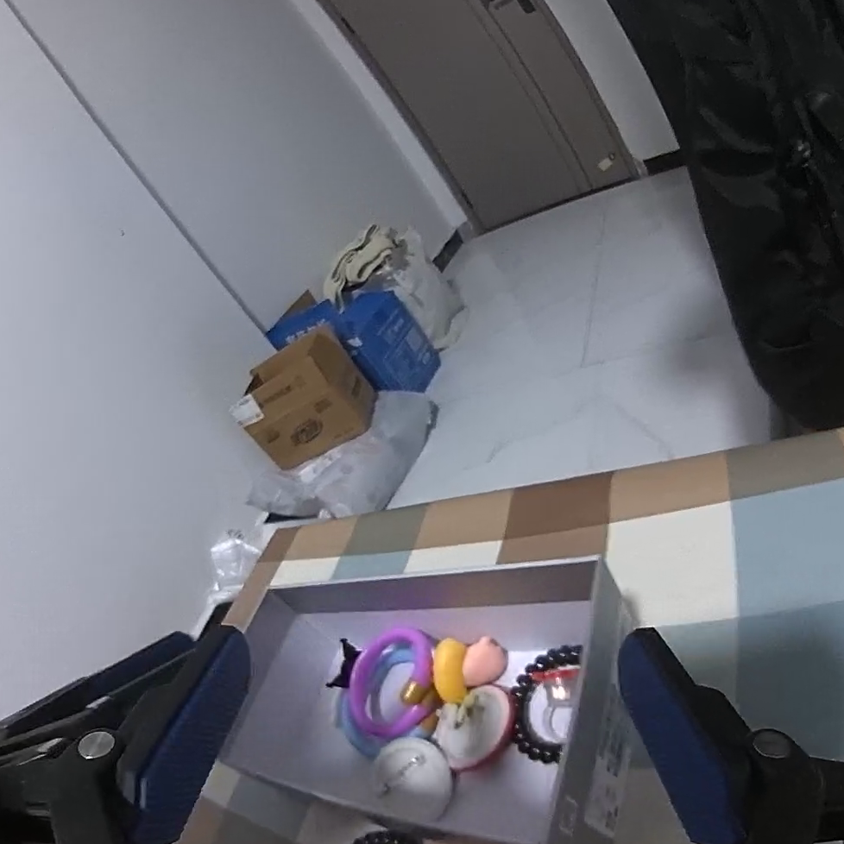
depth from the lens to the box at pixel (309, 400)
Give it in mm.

It's 1143 mm away.

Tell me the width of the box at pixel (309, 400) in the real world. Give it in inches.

Something like 11.5 in.

